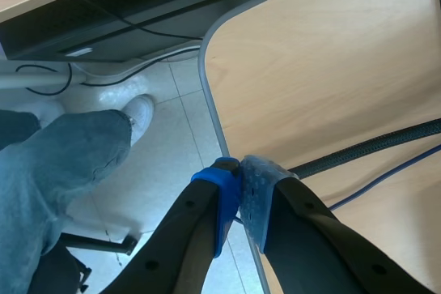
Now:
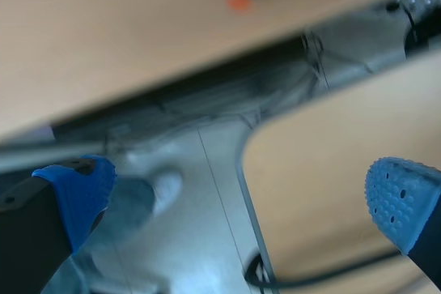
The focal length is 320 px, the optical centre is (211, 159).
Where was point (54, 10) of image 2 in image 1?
out of view
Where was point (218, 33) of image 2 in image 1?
out of view
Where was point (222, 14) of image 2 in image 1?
out of view
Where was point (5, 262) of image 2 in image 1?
on the gripper
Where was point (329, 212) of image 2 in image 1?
[294, 113]
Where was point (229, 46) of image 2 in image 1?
out of view
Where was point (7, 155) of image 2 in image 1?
out of view
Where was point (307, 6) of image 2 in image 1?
out of view
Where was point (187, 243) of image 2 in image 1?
[160, 179]
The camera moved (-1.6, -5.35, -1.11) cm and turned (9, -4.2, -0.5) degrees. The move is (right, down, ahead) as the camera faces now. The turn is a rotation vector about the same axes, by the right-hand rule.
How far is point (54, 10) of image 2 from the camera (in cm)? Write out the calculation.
In image 1: out of view, so can't triangulate
Estimated depth ≈ 39.0 cm
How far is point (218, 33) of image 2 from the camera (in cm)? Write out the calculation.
In image 1: out of view, so can't triangulate
Estimated depth ≈ 36.5 cm
